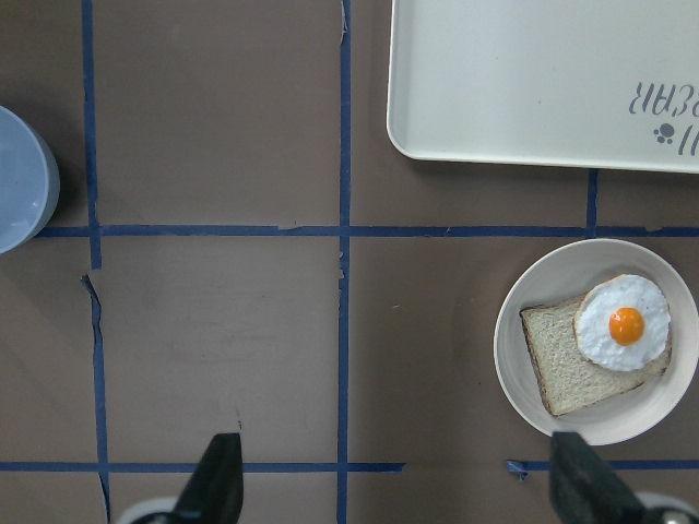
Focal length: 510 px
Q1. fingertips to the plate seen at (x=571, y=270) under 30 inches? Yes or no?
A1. Yes.

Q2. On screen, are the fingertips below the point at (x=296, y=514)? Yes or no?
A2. No.

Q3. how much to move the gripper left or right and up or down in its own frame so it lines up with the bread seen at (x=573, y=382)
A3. 7.8 inches to the right, 3.7 inches down.

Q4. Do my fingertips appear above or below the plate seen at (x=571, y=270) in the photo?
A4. Below.

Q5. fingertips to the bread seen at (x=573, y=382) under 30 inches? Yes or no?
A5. Yes.

